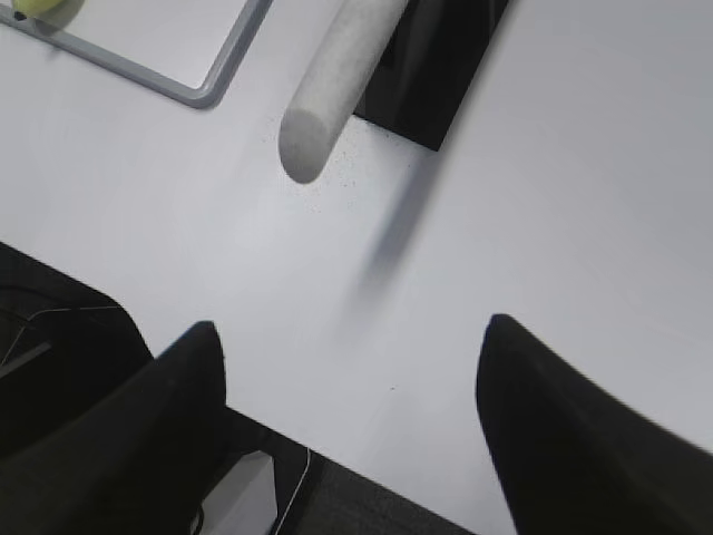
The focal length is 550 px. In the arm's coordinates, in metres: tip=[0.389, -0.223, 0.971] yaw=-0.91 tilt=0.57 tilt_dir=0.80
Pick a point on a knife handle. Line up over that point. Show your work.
Knife handle: pixel (334, 89)
Going straight down, the gripper lands at: (377, 338)
Offset right in the picture ≈ -0.009 m
Offset up in the picture ≈ 0.085 m
Picture right, in the arm's axes = (cos(yaw), sin(yaw)) = (cos(-0.91), sin(-0.91)) = (0.614, -0.790)
Picture up, in the arm's axes = (-sin(yaw), cos(yaw)) = (0.790, 0.614)
Move = offset right * picture right + offset up * picture up = -0.009 * (0.614, -0.790) + 0.085 * (0.790, 0.614) = (0.062, 0.059) m
New position = tip + move = (0.389, -0.223) + (0.062, 0.059) = (0.451, -0.164) m
Length of the move = sqrt(0.062^2 + 0.059^2) = 0.086 m
Lined up already (within 0.02 m)? 0.086 >= 0.02, so no
